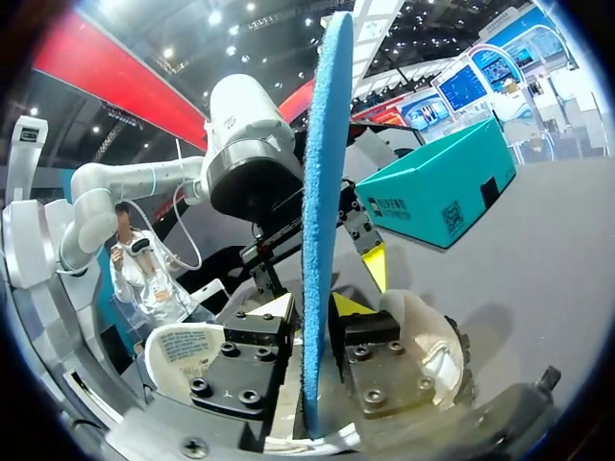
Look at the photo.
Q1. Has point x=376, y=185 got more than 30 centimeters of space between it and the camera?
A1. yes

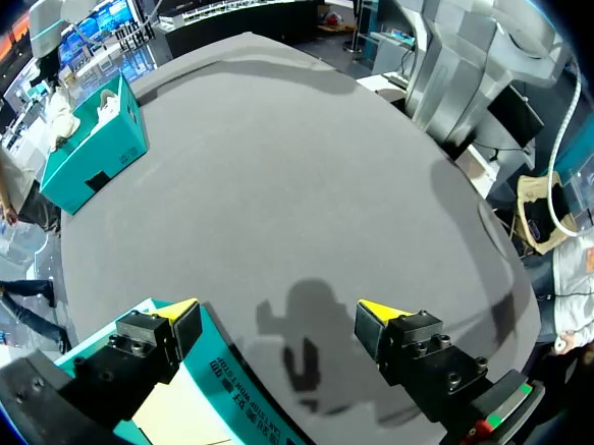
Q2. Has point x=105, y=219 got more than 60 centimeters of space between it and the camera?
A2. no

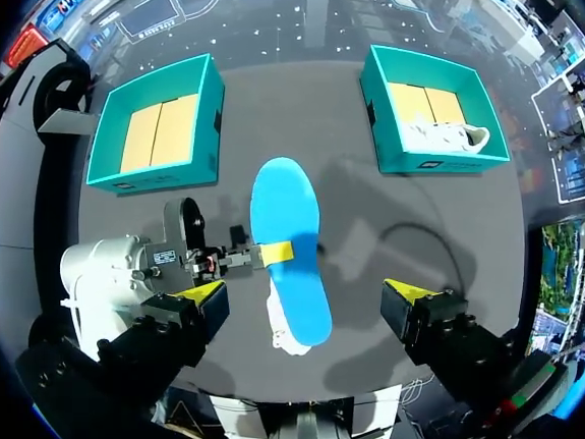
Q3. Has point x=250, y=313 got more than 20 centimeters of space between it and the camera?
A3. yes

